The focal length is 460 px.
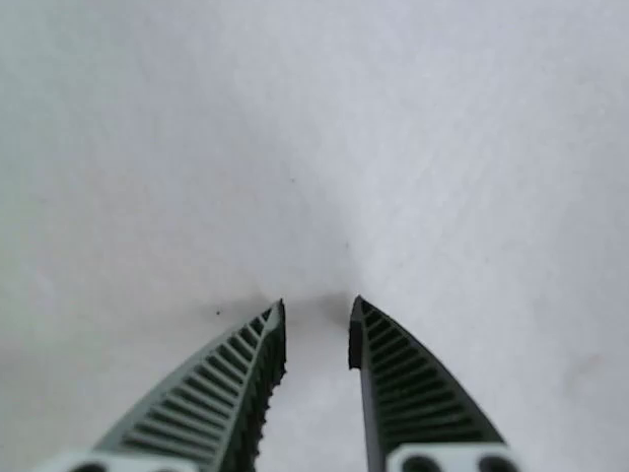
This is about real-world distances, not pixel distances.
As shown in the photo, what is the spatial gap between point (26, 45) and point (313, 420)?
0.397 feet

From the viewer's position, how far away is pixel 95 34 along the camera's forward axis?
113mm

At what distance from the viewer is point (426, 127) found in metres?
0.122

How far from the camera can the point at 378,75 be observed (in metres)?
0.120

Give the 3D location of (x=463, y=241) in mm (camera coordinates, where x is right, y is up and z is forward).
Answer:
(40, -1, 125)

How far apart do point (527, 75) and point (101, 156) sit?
0.113 m

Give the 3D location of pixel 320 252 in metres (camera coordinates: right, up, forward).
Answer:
(0.001, -0.004, 0.122)

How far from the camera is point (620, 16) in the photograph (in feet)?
0.407

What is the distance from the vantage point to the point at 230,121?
0.117 meters

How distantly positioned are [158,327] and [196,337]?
0.010 m

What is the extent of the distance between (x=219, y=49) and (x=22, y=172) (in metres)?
0.058

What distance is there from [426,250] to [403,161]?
0.025 metres

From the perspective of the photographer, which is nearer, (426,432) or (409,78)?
(426,432)

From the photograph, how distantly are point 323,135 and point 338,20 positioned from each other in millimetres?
29

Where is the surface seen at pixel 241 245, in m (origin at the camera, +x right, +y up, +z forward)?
(-0.019, -0.002, 0.120)

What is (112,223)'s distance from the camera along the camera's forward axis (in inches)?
4.62

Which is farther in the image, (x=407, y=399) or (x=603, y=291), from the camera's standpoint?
(x=603, y=291)

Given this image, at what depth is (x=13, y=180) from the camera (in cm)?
11.5

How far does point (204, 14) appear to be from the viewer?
4.53 inches

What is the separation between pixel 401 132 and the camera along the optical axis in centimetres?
12.1
